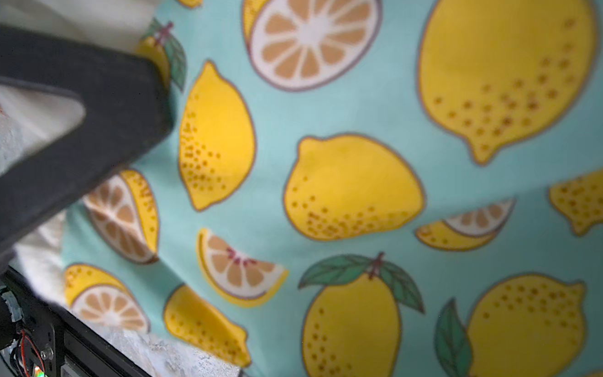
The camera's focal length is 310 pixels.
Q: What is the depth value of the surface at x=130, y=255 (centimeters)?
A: Looks like 6.4 cm.
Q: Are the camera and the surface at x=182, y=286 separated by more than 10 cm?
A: No
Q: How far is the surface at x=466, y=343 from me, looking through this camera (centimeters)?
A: Close to 6.4 cm.
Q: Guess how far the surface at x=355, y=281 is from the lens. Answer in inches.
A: I'd say 2.5 in.
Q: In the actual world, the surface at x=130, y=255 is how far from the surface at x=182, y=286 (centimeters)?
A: About 1.4 cm apart.
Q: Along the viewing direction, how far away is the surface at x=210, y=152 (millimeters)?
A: The camera is 62 mm from the surface at x=210, y=152.
